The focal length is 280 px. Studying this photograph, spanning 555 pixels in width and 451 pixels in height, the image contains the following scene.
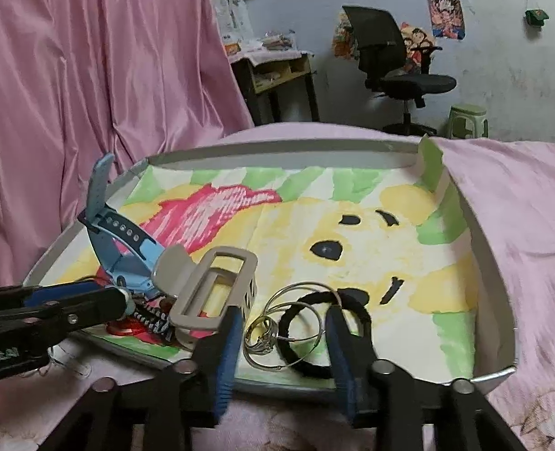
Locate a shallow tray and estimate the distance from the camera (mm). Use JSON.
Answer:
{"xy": [491, 264], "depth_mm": 124}

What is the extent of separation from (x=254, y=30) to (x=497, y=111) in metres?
1.87

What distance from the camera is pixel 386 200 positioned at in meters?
0.23

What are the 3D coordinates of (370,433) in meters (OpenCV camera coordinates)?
(0.040, 0.087, 0.089)

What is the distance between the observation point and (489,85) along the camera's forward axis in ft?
4.49

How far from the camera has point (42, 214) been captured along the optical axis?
13.75 inches

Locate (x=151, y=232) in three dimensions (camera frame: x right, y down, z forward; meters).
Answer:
(-0.122, 0.006, 0.250)

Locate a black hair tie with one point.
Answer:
[323,331]

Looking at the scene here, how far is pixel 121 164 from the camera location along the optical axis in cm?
66.3

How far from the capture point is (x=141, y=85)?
749 millimetres

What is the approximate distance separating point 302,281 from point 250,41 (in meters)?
1.61

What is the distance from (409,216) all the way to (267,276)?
12.5 centimetres

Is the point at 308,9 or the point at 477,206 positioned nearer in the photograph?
the point at 477,206

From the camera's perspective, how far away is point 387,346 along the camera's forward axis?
0.413 feet

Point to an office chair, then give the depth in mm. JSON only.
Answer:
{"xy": [395, 59], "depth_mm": 1396}

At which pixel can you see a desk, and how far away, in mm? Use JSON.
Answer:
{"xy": [278, 72], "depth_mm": 1255}

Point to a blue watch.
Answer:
(128,255)

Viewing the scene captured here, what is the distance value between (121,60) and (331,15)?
1.50 meters

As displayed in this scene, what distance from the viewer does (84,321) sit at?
108 mm

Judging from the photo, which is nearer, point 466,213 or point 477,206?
point 466,213

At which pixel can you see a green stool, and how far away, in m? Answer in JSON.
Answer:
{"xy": [468, 119], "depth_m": 1.395}

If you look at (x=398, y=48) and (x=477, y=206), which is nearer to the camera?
(x=477, y=206)

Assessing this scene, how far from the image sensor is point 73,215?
43.9 cm
